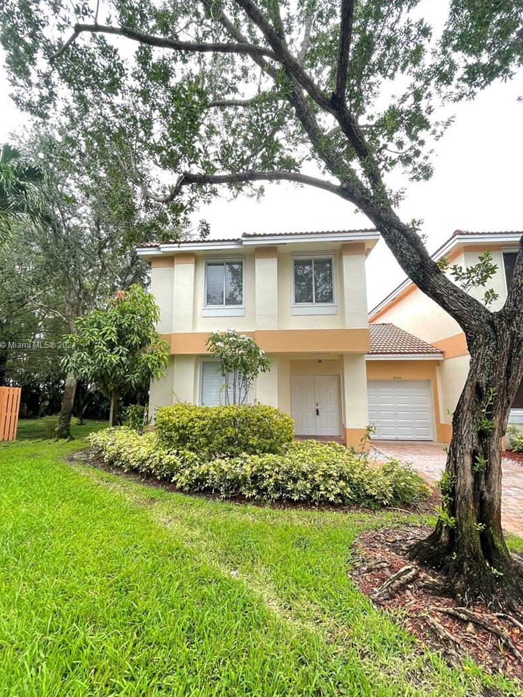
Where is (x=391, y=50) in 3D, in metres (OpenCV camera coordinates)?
(2.02, -4.63, 4.92)

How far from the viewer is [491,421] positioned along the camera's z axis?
319 cm

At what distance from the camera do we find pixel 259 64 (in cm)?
451

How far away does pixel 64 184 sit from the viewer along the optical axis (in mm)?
11587

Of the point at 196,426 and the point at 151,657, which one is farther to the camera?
the point at 196,426

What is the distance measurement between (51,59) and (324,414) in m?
11.4

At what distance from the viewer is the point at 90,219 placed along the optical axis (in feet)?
40.7

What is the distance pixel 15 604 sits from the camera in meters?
2.63

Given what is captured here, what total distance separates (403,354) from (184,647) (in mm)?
12541

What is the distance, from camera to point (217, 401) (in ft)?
36.3

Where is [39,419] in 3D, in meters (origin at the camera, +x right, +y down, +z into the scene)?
(-12.78, 4.05, 17.95)

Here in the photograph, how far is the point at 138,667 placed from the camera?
213 centimetres

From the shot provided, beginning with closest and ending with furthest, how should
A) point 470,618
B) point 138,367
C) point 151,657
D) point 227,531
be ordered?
point 151,657
point 470,618
point 227,531
point 138,367

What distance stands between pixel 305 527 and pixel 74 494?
406 centimetres

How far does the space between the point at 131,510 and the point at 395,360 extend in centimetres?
1149

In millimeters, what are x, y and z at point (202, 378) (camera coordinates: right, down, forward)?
(-2149, 1093, 11351)

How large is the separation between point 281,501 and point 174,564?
2.85 meters

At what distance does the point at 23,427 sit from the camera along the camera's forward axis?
14.6 metres

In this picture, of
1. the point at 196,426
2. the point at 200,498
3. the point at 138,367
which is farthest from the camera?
the point at 138,367

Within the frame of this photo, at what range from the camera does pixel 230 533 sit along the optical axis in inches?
170

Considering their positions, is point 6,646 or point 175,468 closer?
point 6,646

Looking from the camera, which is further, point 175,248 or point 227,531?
point 175,248

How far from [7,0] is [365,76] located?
5.39 metres
